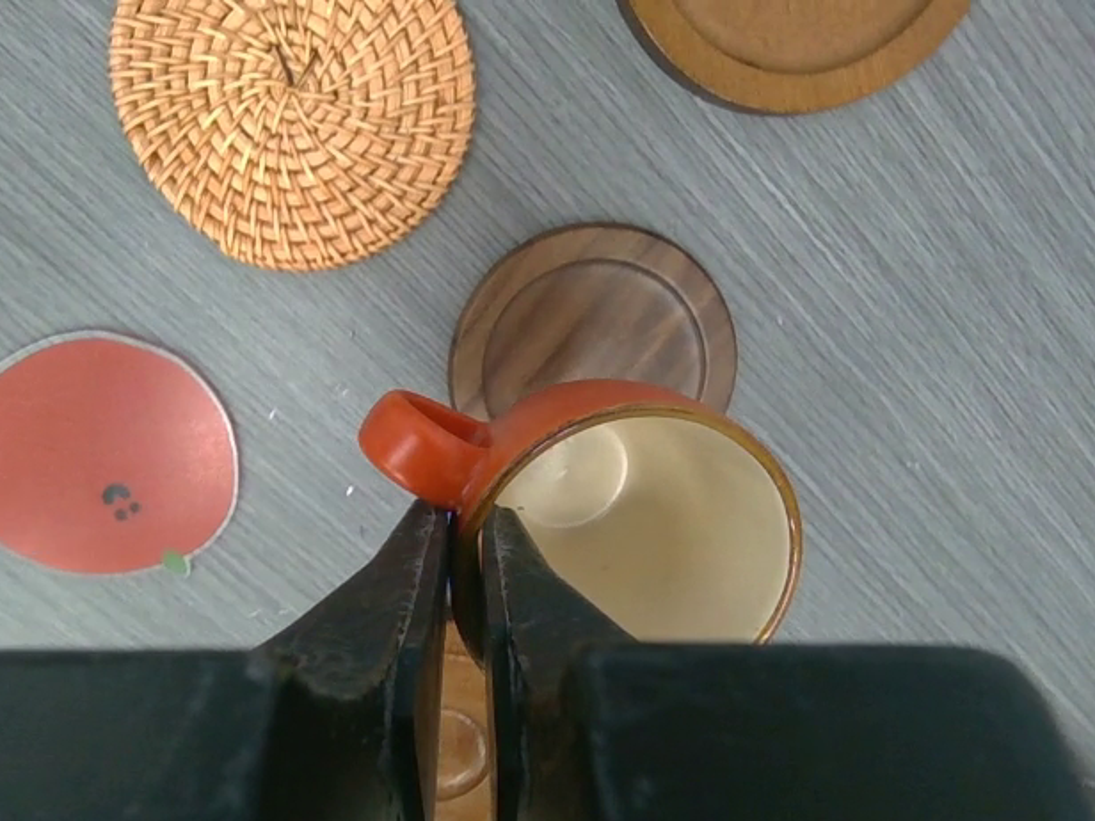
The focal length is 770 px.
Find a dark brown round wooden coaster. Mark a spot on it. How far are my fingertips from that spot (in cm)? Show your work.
Where the fingertips would meet: at (461, 516), depth ≈ 14.9 cm
Dark brown round wooden coaster: at (596, 306), depth ≈ 23.1 cm
Forward = object depth - fingertip depth = 23.1 - 14.9 = 8.2 cm
Right of the fingertips ≈ 3.9 cm
Down from the fingertips ≈ -5.4 cm
Distance = √(forward² + right² + down²) = √(8.2² + 3.9² + (-5.4)²) = 10.6 cm
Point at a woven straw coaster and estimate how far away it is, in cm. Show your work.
Position in the image: (292, 98)
Opposite edges: (128, 135), (468, 135)
Span in pixels = 468 - 128 = 340 px
Actual span ≈ 9.3 cm
Depth = focal length · actual span / span in pixels = 770 · 9.3 / 340 = 21.1 cm
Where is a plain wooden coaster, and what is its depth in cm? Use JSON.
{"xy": [774, 54], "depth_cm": 21.1}
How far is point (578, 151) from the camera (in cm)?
22.4
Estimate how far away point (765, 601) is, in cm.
14.4
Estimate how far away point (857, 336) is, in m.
0.25
